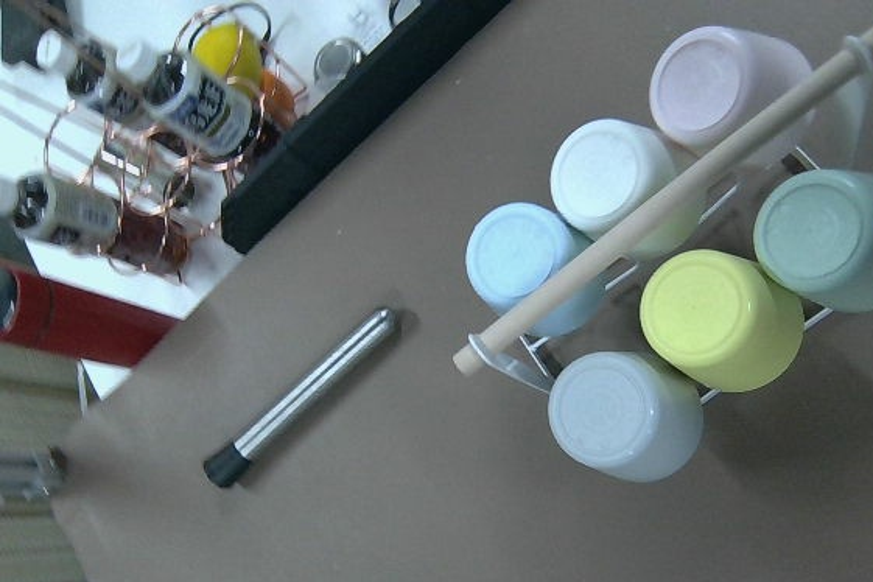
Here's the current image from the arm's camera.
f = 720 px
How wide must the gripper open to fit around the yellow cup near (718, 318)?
I'd say 8.1 centimetres.
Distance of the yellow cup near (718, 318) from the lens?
About 34.1 centimetres.
